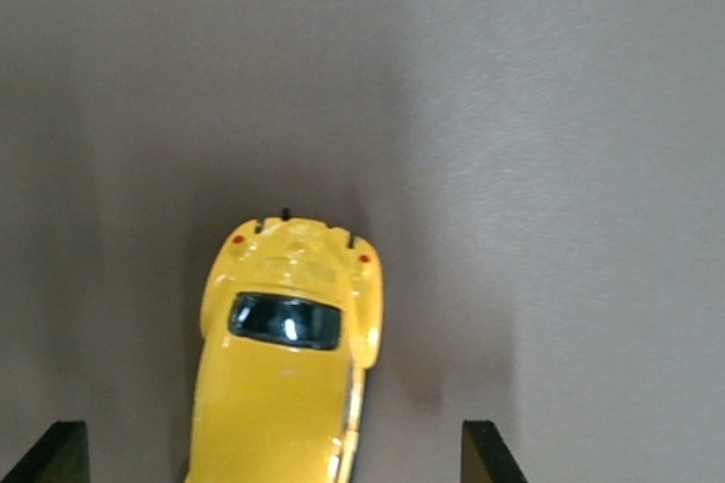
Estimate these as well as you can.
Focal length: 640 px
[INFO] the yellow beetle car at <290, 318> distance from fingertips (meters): 0.04
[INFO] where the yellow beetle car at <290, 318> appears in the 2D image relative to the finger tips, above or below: above
